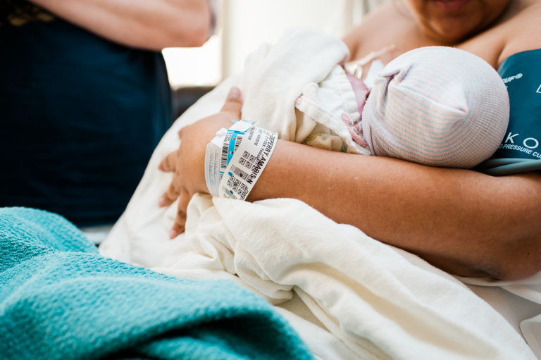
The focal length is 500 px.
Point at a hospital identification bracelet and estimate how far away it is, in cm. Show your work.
Position in the image: (237, 159)
Edges: (213, 195), (258, 127)
Size in the image = √((258 - 213)² + (195 - 127)²) = 82 px
True size ≈ 7.2 cm
Distance from the camera = focal length · true size / size in the image = 500 · 7.2 / 82 = 43.9 cm
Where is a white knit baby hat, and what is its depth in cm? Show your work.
Position in the image: (436, 108)
Edges: (363, 113), (508, 104)
Size in the image = √((508 - 363)² + (113 - 104)²) = 145 px
True size ≈ 11.9 cm
Distance from the camera = focal length · true size / size in the image = 500 · 11.9 / 145 = 41.0 cm
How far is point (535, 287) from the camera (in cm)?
43.5
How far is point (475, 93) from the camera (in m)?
0.395
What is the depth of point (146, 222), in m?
0.576
